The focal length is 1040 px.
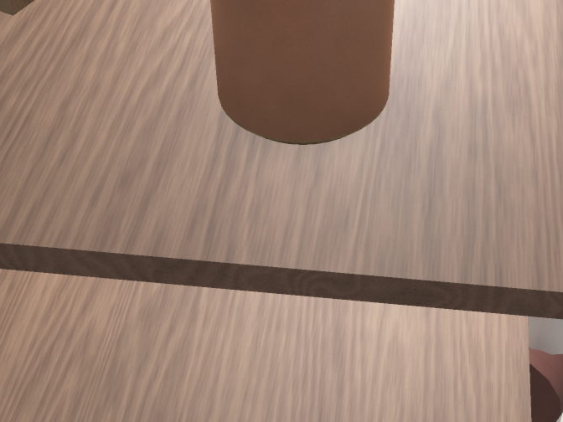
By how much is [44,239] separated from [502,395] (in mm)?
247

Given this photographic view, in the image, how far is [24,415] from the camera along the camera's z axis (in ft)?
1.488

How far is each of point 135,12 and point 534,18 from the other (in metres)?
0.138

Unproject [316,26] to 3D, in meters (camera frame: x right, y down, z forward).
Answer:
(0.009, -0.049, 0.276)

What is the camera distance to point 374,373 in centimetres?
46.5

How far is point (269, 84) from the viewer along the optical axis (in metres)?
0.291

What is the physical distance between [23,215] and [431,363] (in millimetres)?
237

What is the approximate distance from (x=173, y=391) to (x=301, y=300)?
0.078 meters

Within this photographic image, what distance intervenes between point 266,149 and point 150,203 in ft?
0.130

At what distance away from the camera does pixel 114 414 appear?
45.3 cm

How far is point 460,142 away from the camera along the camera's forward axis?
0.308 m

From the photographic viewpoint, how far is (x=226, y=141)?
31.1cm

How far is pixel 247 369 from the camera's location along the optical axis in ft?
1.538

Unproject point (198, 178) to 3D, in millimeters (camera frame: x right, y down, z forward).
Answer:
(-24, -9, 299)

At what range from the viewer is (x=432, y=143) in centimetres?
30.8

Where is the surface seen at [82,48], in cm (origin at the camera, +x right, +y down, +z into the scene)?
(-6.6, -5.4, 34.8)

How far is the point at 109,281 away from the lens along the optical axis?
51.0 cm
